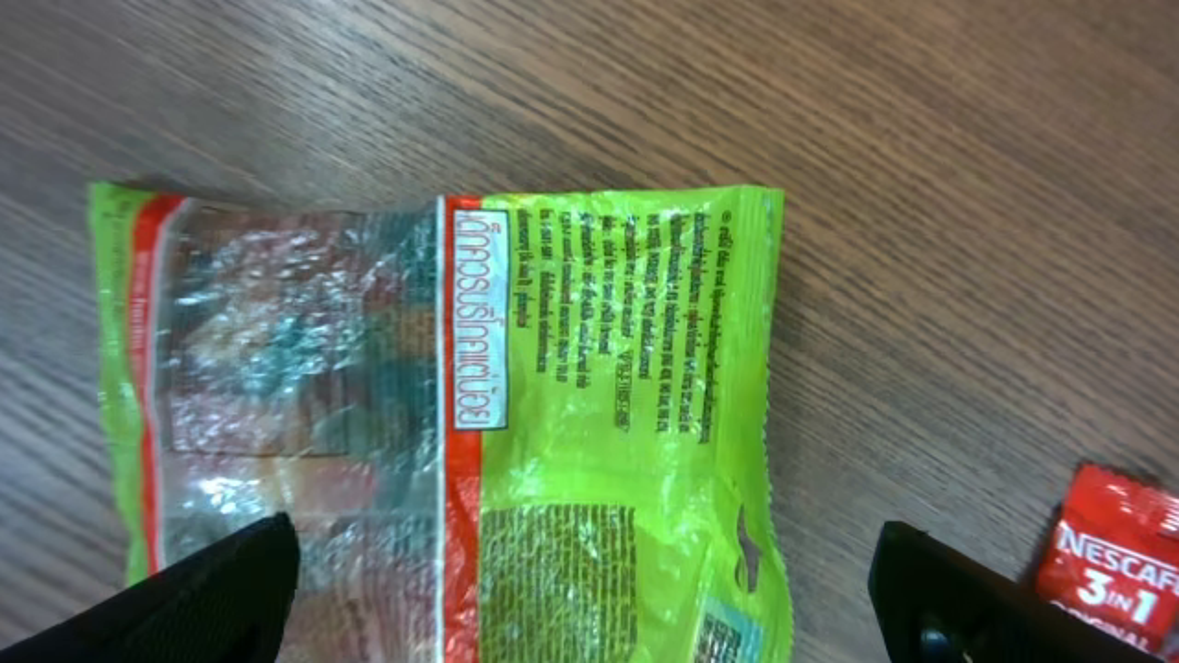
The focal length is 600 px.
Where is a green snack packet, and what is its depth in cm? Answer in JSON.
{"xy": [461, 424], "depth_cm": 14.0}
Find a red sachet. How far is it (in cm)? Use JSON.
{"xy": [1115, 564], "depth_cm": 15.6}
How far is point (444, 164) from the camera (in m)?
0.150
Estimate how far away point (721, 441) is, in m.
0.140
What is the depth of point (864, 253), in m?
0.152
